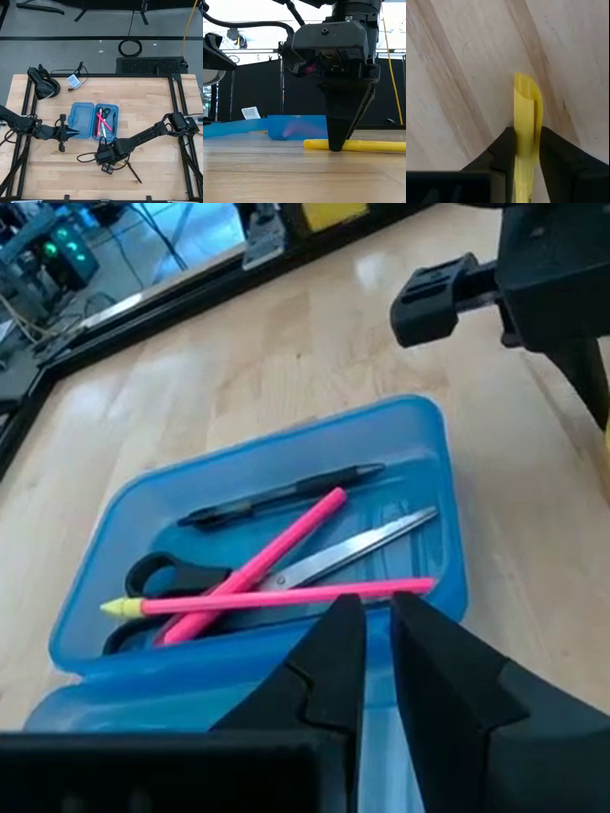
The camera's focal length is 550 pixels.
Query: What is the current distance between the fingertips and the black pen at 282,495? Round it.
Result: Approximately 23 cm.
